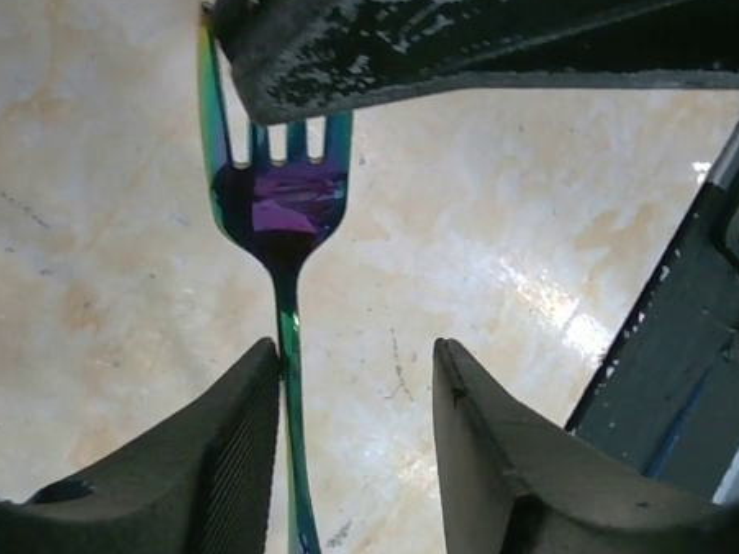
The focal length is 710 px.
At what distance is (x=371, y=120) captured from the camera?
9.75 inches

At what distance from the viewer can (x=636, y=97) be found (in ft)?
1.008

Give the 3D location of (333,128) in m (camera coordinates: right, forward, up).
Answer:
(-0.006, 0.115, 0.024)

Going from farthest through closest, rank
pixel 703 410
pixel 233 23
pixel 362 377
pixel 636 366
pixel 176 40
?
pixel 703 410, pixel 636 366, pixel 362 377, pixel 176 40, pixel 233 23

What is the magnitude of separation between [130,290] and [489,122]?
14.6 cm

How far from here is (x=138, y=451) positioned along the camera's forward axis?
0.088 metres

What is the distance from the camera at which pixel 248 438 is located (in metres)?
0.102

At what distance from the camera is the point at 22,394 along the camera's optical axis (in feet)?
0.681

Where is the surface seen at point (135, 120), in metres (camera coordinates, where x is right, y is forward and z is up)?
(-0.070, 0.209, 0.047)

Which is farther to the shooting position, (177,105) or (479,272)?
(479,272)

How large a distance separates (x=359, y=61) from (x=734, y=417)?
368 millimetres

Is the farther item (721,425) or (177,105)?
(721,425)

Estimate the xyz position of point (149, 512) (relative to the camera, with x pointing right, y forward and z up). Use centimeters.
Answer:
(-1.9, 6.2, -2.1)

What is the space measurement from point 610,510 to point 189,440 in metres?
0.052

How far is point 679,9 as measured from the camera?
8.7cm

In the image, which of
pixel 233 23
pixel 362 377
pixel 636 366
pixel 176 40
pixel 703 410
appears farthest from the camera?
pixel 703 410

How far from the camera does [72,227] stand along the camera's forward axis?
0.206 meters

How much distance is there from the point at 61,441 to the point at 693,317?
288 mm

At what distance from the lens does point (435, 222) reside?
268mm

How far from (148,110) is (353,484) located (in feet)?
0.511

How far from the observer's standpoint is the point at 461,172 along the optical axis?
0.885ft

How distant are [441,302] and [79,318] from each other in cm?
13.3

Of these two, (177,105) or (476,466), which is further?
(177,105)
